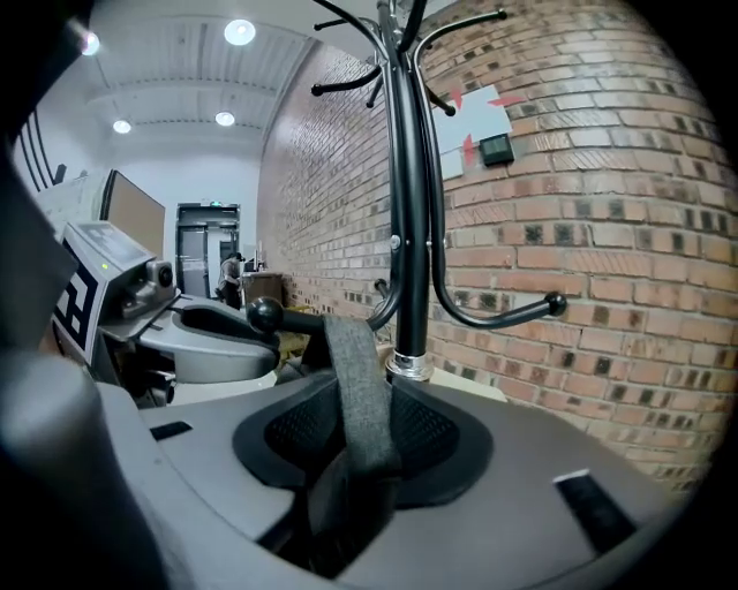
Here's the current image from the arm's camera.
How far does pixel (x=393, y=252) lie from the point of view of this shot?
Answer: Approx. 15.3 cm.
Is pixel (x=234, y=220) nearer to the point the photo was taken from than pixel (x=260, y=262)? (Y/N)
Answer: N.
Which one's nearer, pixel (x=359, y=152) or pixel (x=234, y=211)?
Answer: Pixel (x=359, y=152).
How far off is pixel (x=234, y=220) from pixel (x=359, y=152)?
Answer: Approx. 459.0 cm.
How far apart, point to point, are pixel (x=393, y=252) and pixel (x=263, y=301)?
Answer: Approx. 11.1 cm.
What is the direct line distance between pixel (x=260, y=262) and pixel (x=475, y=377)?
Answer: Approx. 345.6 cm.
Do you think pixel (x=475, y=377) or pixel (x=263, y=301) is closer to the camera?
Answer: Pixel (x=263, y=301).
